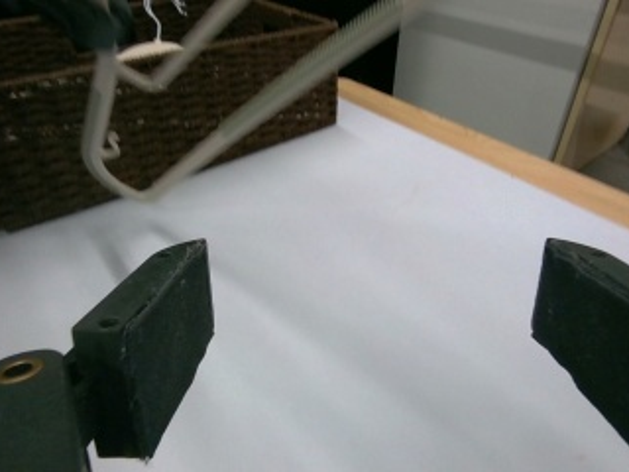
> Give the depth of the spot at pixel 189,366 relative to the camera. I need it in inches. Return JSON.
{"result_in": 3.5}
> Determine whether the spot at pixel 189,417 is positioned farther from the camera than the spot at pixel 160,65. Return JSON.
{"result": false}
> Which one is farther, camera-wise: the spot at pixel 458,264 or the spot at pixel 122,30? Return JSON.
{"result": "spot at pixel 458,264"}
> depth of the spot at pixel 386,301
I need it in inches. Return JSON.
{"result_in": 12.1}
> Let me know the depth of the spot at pixel 331,170. I need it in inches. Return JSON.
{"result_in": 18.0}
